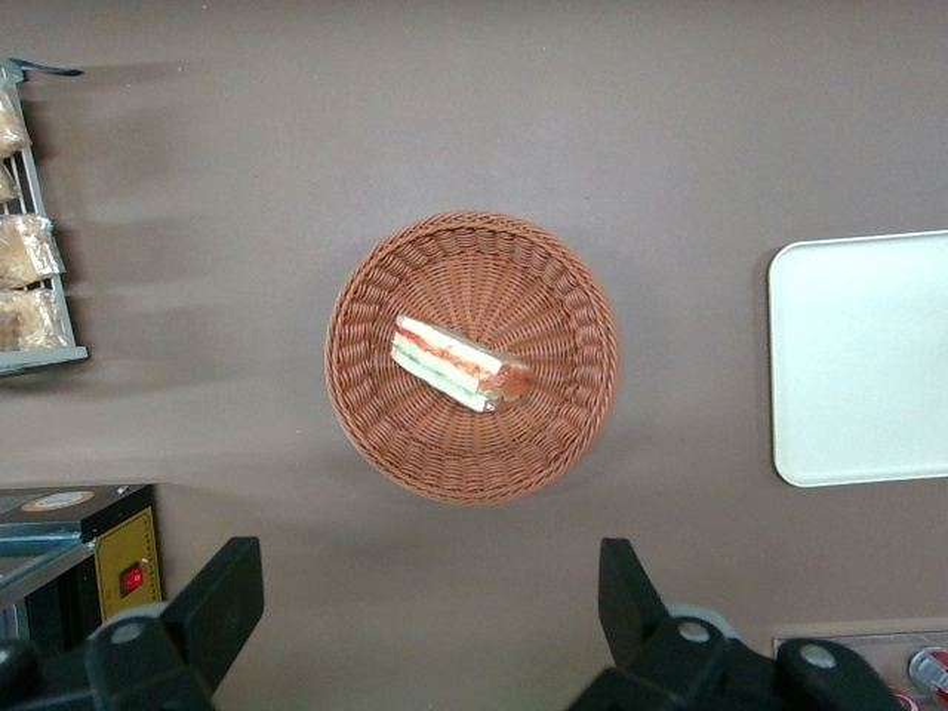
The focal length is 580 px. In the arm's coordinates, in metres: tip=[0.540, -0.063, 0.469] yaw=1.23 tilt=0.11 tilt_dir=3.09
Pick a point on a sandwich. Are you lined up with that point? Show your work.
Sandwich: at (459, 365)
Where the gripper would land: (474, 398)
Offset right in the picture ≈ -0.013 m
Offset up in the picture ≈ 0.028 m
Picture right, in the arm's axes = (cos(yaw), sin(yaw)) = (cos(1.23), sin(1.23)) = (0.334, 0.942)
Picture up, in the arm's axes = (-sin(yaw), cos(yaw)) = (-0.942, 0.334)
Move = offset right * picture right + offset up * picture up = -0.013 * (0.334, 0.942) + 0.028 * (-0.942, 0.334) = (-0.031, -0.003) m
New position = tip + move = (0.540, -0.063) + (-0.031, -0.003) = (0.509, -0.066) m
Distance to move = sqrt((-0.031)^2 + (-0.003)^2) = 0.031 m
Lined up (within 0.02 m)? 0.031 >= 0.02, so no
